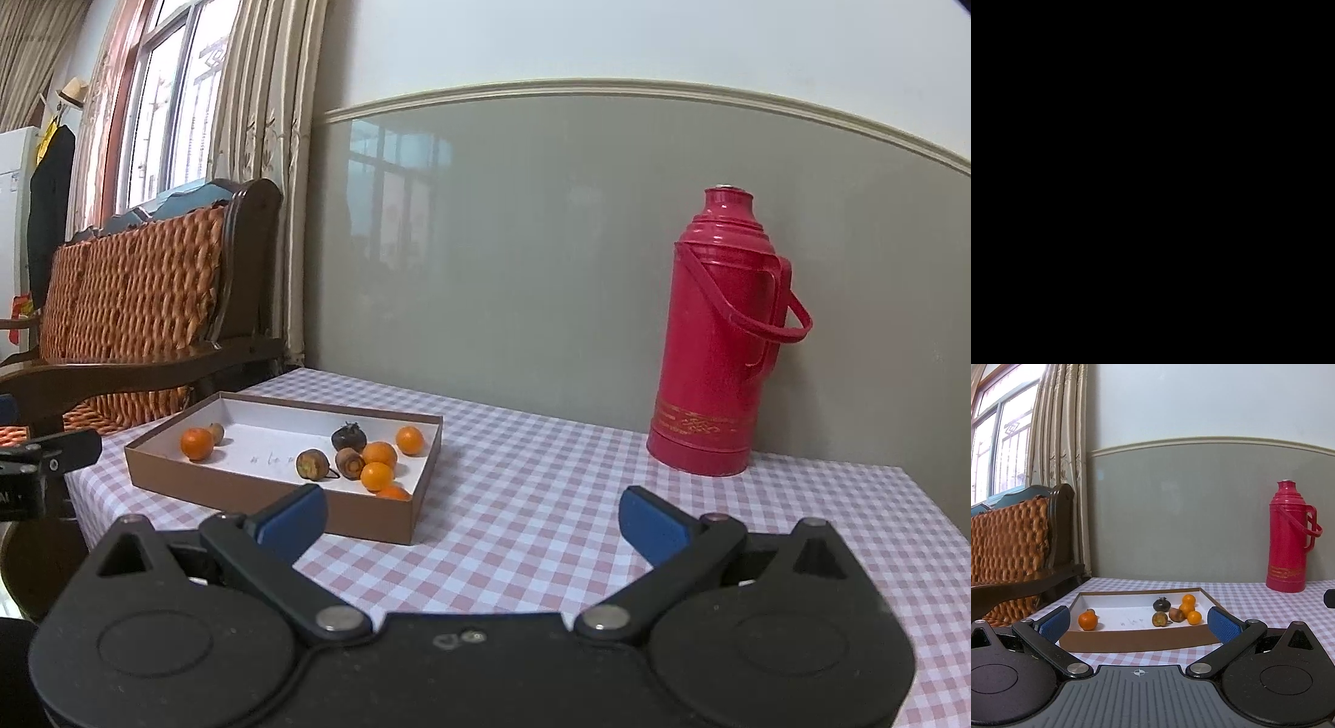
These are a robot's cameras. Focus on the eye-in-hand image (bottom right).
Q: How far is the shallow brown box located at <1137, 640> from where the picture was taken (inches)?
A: 12.8in
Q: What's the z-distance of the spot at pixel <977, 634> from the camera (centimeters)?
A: 6.2cm
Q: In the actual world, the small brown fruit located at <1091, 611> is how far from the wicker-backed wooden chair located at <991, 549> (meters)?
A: 0.711m
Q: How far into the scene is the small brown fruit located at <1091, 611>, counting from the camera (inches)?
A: 17.3in
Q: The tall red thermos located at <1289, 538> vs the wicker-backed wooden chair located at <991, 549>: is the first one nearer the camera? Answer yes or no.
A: Yes
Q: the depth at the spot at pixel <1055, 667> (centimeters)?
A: 5.6cm
